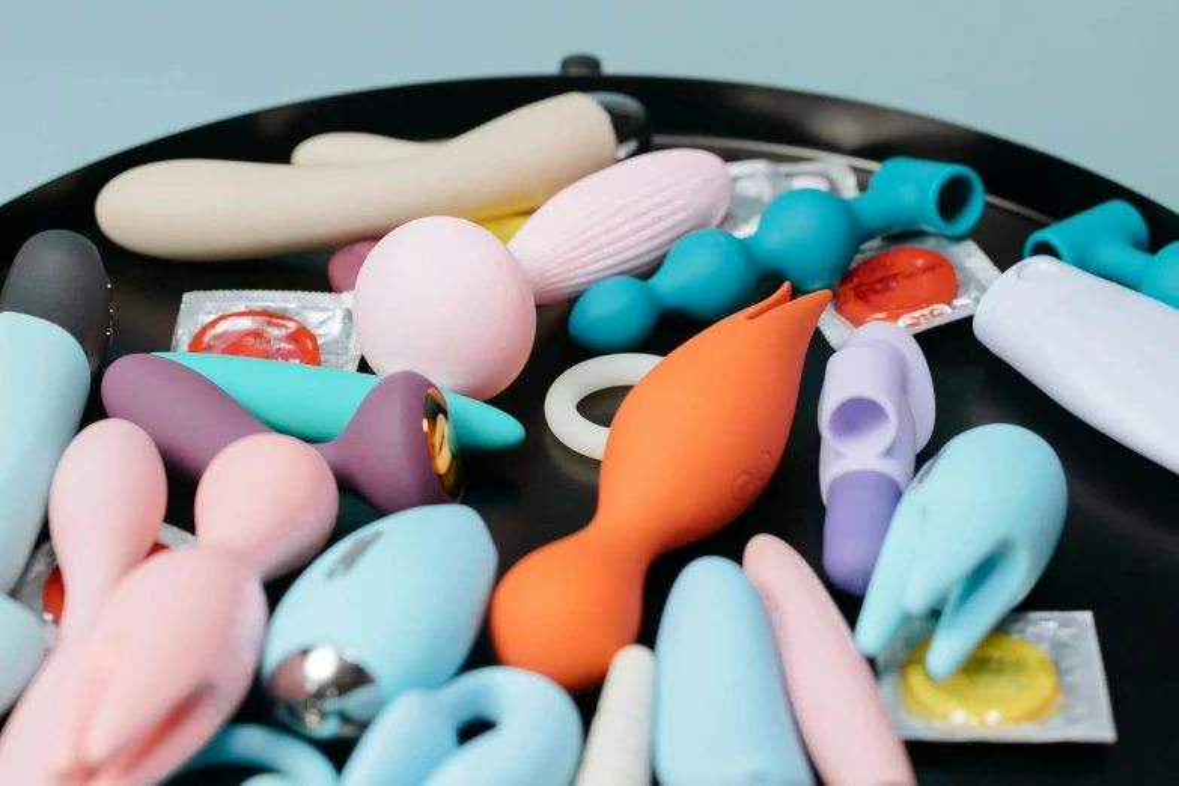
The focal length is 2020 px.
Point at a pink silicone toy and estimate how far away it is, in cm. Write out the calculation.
Position in the image: (545, 261)
Endpoints: (362, 345), (726, 170)
Size in the image = √((726 − 362)² + (345 − 170)²) = 404 px
True size ≈ 12.0 cm
Distance from the camera = focal length × true size ÷ size in the image = 2020 × 12.0 ÷ 404 = 60.0 cm
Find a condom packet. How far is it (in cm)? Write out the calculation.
Position in the image: (1057, 720)
Endpoints: (883, 690), (1105, 681)
Size in the image = √((1105 − 883)² + (690 − 681)²) = 222 px
True size ≈ 5.7 cm
Distance from the camera = focal length × true size ÷ size in the image = 2020 × 5.7 ÷ 222 = 51.9 cm
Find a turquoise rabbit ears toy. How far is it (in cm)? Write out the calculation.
Position in the image: (967, 542)
Endpoints: (877, 654), (1036, 437)
Size in the image = √((1036 − 877)² + (654 − 437)²) = 269 px
True size ≈ 6.9 cm
Distance from the camera = focal length × true size ÷ size in the image = 2020 × 6.9 ÷ 269 = 51.8 cm
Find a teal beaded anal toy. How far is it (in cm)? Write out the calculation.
Position in the image: (780, 252)
Endpoints: (569, 330), (976, 176)
Size in the image = √((976 − 569)² + (330 − 176)²) = 435 px
True size ≈ 14.2 cm
Distance from the camera = focal length × true size ÷ size in the image = 2020 × 14.2 ÷ 435 = 65.9 cm
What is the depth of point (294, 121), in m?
0.763
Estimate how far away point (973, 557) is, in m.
0.507
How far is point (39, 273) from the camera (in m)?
0.621
